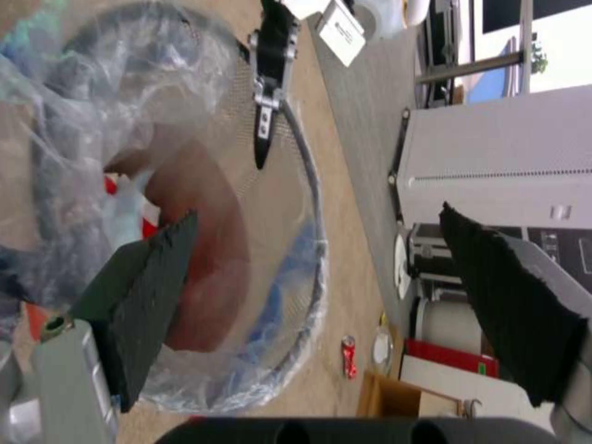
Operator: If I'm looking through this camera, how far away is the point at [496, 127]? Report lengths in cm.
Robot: 169.1 cm
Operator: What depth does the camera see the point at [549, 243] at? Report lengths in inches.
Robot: 87.2 in
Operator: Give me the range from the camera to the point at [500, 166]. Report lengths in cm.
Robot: 154.9 cm
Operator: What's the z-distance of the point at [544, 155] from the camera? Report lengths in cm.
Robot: 147.8 cm
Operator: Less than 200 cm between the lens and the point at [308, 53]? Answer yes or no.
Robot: Yes
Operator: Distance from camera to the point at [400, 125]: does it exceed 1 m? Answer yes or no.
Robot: Yes
